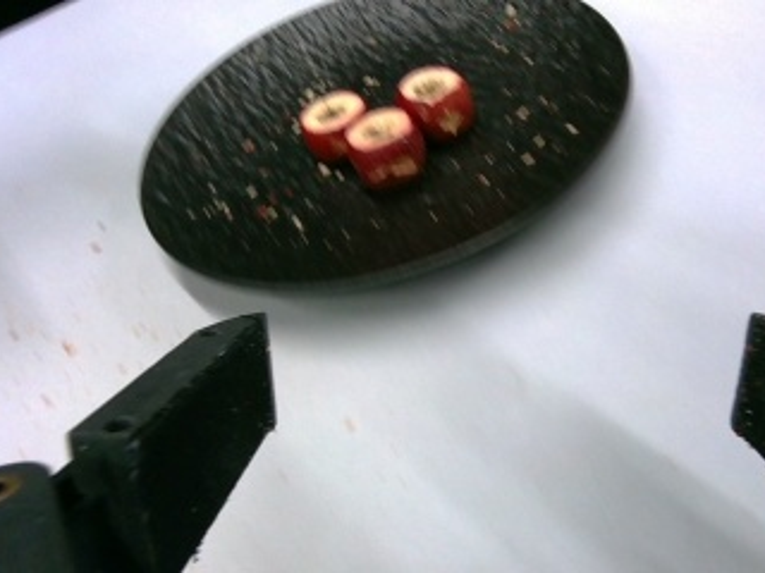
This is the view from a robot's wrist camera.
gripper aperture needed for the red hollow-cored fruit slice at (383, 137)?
Just about 0.027 meters.
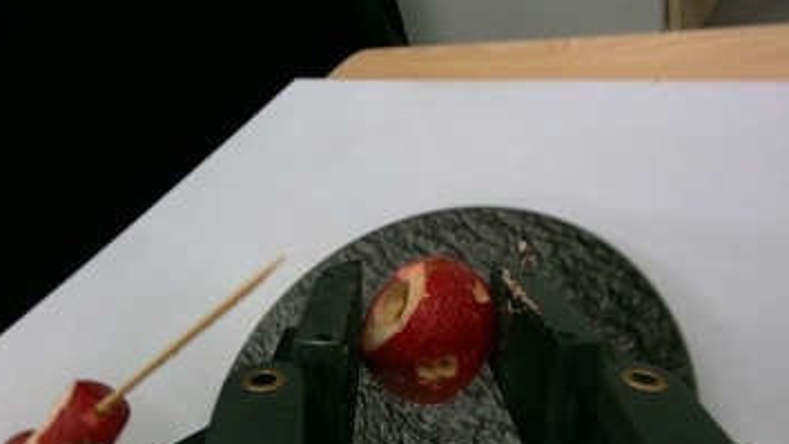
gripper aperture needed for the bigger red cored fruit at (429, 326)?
Just about 0.025 meters.
